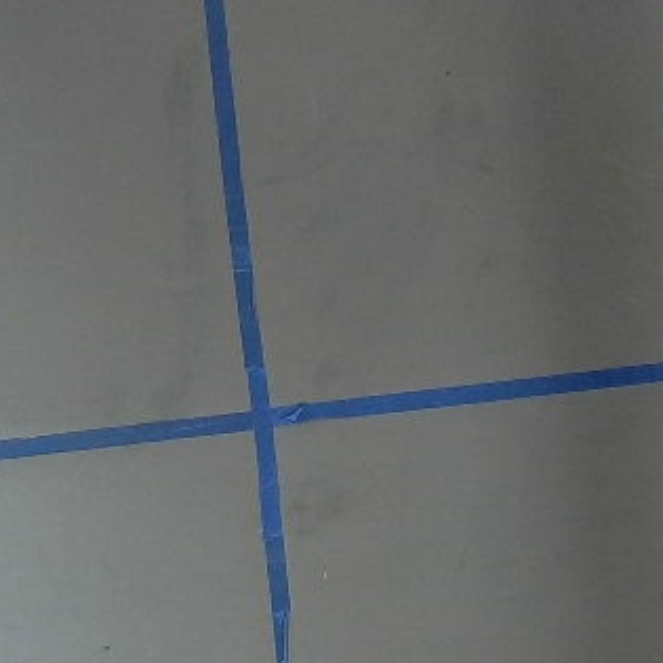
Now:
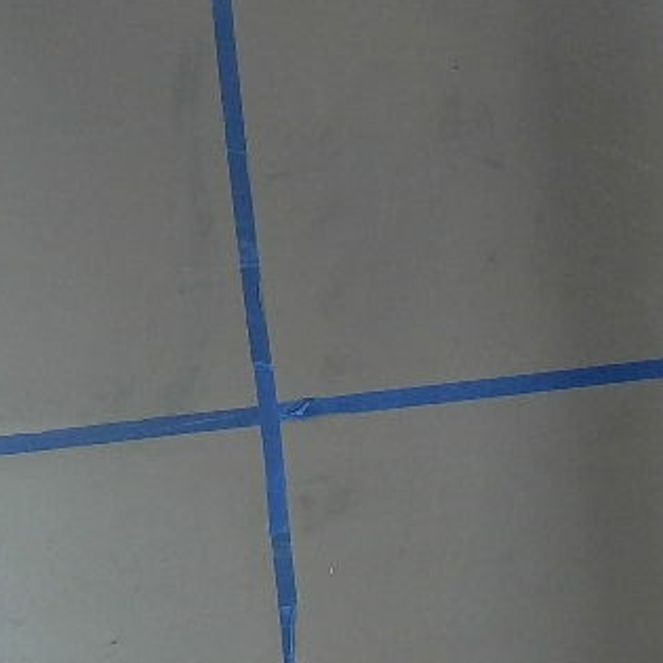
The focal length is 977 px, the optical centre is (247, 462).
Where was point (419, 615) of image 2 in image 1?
[413, 620]
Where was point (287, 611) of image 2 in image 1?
[280, 616]
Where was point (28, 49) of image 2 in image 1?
[21, 54]
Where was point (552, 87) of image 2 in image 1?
[544, 93]
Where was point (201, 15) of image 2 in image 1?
[194, 21]
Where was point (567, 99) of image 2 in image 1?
[559, 105]
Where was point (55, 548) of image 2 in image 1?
[49, 553]
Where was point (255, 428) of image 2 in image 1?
[249, 433]
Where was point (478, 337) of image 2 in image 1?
[471, 342]
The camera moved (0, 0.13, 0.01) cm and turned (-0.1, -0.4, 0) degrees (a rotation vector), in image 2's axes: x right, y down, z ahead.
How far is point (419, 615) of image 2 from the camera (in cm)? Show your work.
Same point in image 1: (413, 620)
Lens distortion: small
Corrected for the turn = (413, 620) rotated by (0.1, 0.4, 0) degrees = (420, 618)
Parallax in y = 618 - 615 = 3 px, too small to triangulate
Estimated depth ≈ 51.3 cm
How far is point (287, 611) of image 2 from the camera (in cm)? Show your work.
Same point in image 1: (280, 616)
Lens distortion: small
Corrected for the turn = (280, 616) rotated by (0.1, 0.4, 0) degrees = (287, 614)
Parallax in y = 614 - 611 = 3 px, too small to triangulate
Estimated depth ≈ 50.9 cm
